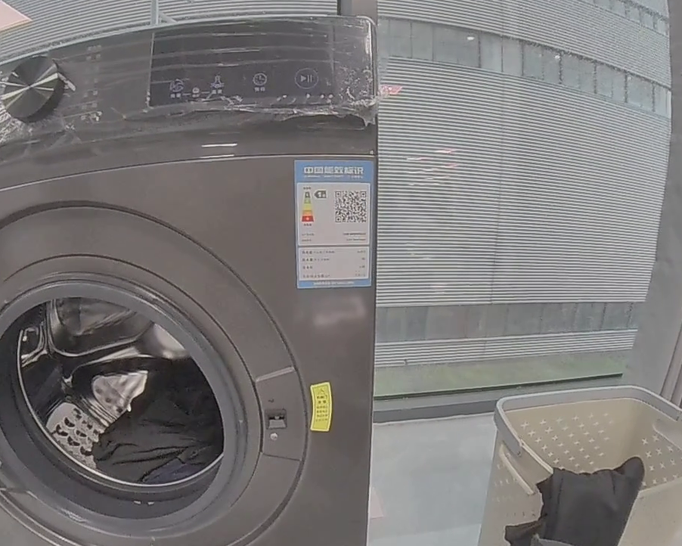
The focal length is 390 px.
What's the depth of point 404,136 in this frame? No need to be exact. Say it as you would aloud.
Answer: One hundred nine centimetres
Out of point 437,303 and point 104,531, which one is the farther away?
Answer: Point 437,303
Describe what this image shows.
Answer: A dark front-loading washing machine with its drum open and dark fabric inside stands by a window, next to a beige basket that also holds dark fabric.
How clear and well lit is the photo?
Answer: It is lit by daylight and clear enough to make out the main objects, but fine details such as small print are soft.
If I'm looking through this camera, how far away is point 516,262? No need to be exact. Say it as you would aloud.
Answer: One hundred twenty centimetres
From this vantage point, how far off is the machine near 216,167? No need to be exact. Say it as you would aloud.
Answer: Thirty-two centimetres
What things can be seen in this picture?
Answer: A dark washing machine, dark cloth, a light-coloured basket, stickers, a window and a building with ridged walls outside.
